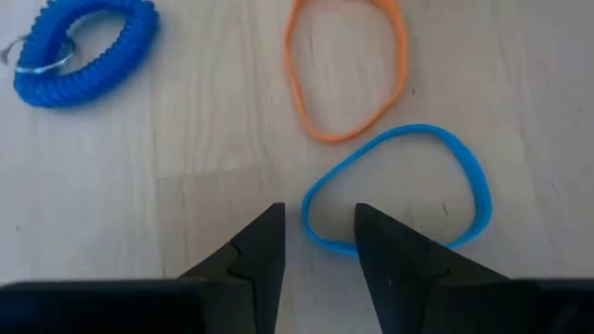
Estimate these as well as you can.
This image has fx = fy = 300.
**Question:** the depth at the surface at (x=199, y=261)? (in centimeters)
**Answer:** 11.0cm

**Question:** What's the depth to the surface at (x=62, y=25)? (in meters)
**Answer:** 0.117m

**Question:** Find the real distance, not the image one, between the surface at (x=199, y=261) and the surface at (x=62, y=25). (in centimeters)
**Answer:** 10.6cm

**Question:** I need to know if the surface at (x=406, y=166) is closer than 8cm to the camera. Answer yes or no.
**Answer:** No

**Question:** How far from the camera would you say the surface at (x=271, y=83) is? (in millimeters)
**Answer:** 118mm

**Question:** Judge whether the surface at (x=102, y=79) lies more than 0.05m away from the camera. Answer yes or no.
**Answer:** Yes

